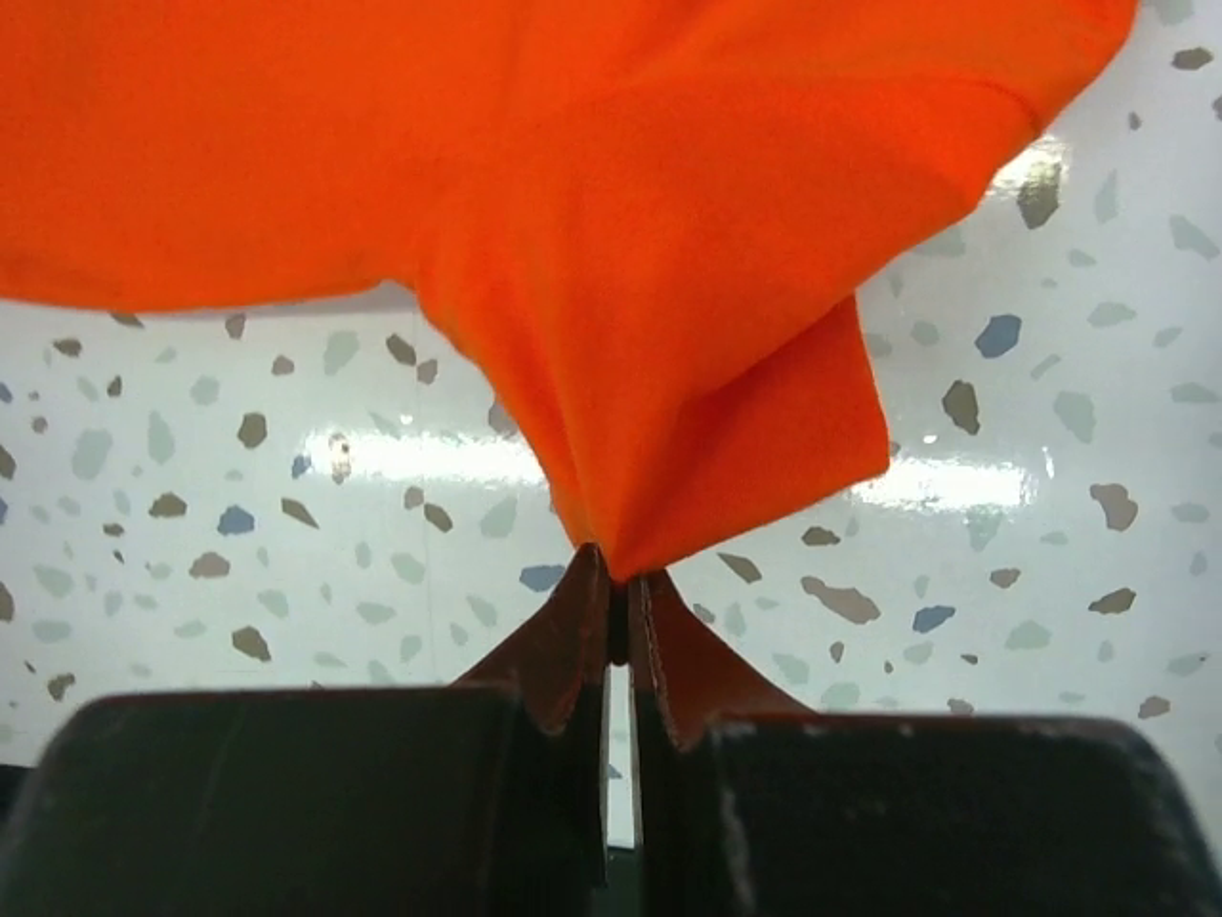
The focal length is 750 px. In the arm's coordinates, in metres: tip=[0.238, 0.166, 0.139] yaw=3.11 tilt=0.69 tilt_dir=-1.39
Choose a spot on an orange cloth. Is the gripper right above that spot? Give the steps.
Orange cloth: pixel (638, 199)
Going straight down, the gripper lands at: (684, 447)
Error right in the image: about -0.007 m
Error up in the image: about 0.078 m
Image right, in the arm's axes = (cos(yaw), sin(yaw)) = (cos(3.11), sin(3.11)) = (-1.000, 0.032)
Image up, in the arm's axes = (-sin(yaw), cos(yaw)) = (-0.032, -1.000)
Move = error right * image right + error up * image up = -0.007 * (-1.000, 0.032) + 0.078 * (-0.032, -1.000) = (0.005, -0.078) m
New position = tip + move = (0.238, 0.166) + (0.005, -0.078) = (0.243, 0.088) m
Distance to move = sqrt(0.005^2 + (-0.078)^2) = 0.078 m
Lined up (within 0.02 m)? 0.078 >= 0.02, so no
